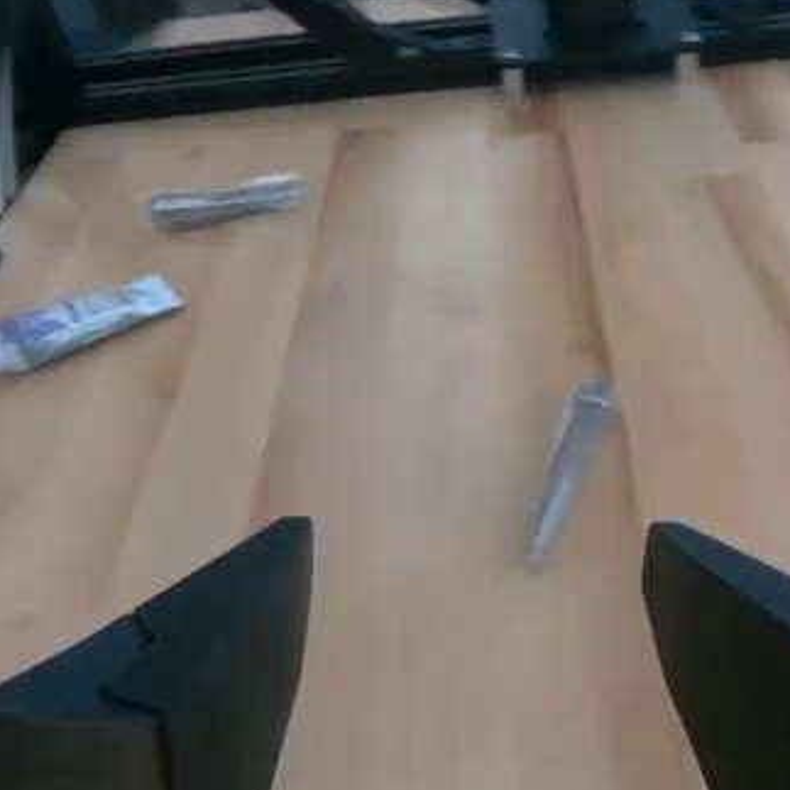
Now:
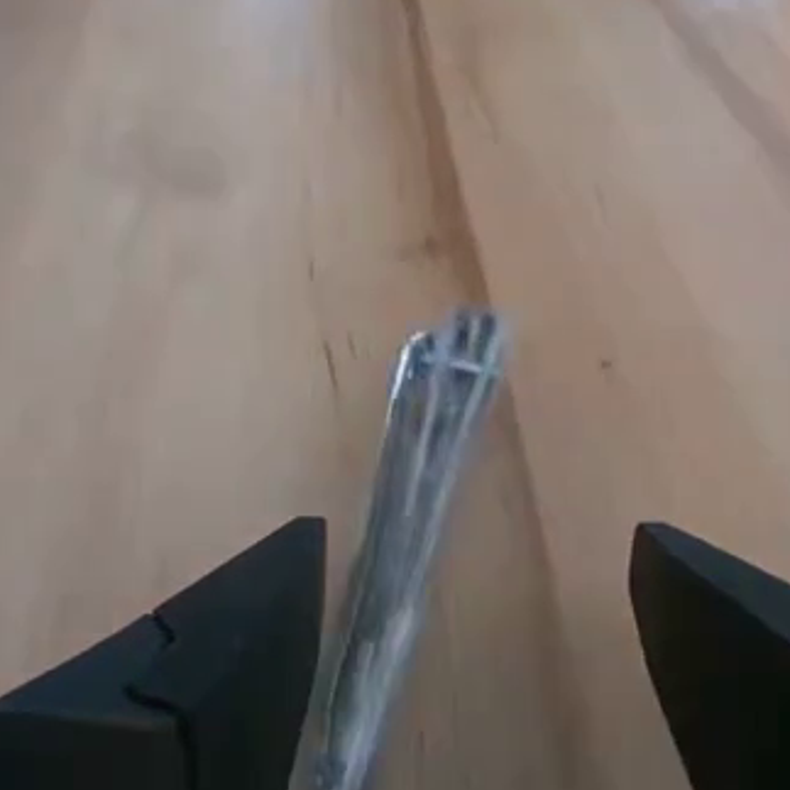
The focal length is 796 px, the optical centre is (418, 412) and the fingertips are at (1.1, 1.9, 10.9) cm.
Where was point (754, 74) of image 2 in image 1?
[769, 257]
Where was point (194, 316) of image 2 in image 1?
[467, 380]
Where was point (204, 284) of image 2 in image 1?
[469, 368]
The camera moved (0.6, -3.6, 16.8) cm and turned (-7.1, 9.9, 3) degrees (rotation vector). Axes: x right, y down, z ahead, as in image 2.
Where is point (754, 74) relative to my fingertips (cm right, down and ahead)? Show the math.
Same point in image 1: (769, 257)
Lens distortion: small
Corrected for the turn = (769, 257) rotated by (7.1, -9.9, -3) degrees = (613, 149)
Parallax in x = 613 - 754 = -141 px
Pixels from centre = 613 - 418 = 195 px
Depth = (focal length × move right - pixels from centre × move ahead) / parallax = (796 × 0.6 - 195 × 16.8) / (-141) = (477.6 - 3276) / (-141) = -2798.4 / (-141) = 19.8 cm
Right of the camera = (x - centre x) × depth / focal length = (754 - 418) × 19.8 / 796 = 8.4 cm
Down from the camera = (y - centre y) × depth / focal length = (74 - 412) × 19.8 / 796 = -8.4 cm
Offset = (right, down, depth) - fingertips = (8.4, -8.4, 19.8) - (1.1, 1.9, 10.9) = (7.3, -10.3, 8.9) cm
Between the fingers? no
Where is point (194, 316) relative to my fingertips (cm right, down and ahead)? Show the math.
Same point in image 1: (467, 380)
Lens distortion: small
Corrected for the turn = (467, 380) rotated by (7.1, -9.9, -3) degrees = (324, 281)
Parallax in x = 324 - 194 = 130 px
Pixels from centre = 324 - 418 = -94 px
Depth = (focal length × move right - pixels from centre × move ahead) / parallax = (796 × 0.6 - (-94) × 16.8) / 130 = (477.6 - (-1579.2)) / 130 = 2056.8 / 130 = 15.8 cm
Right of the camera = (x - centre x) × depth / focal length = (194 - 418) × 15.8 / 796 = -4.4 cm
Down from the camera = (y - centre y) × depth / focal length = (316 - 412) × 15.8 / 796 = -1.9 cm
Offset = (right, down, depth) - fingertips = (-4.4, -1.9, 15.8) - (1.1, 1.9, 10.9) = (-5.5, -3.8, 4.9) cm
Between the fingers? no
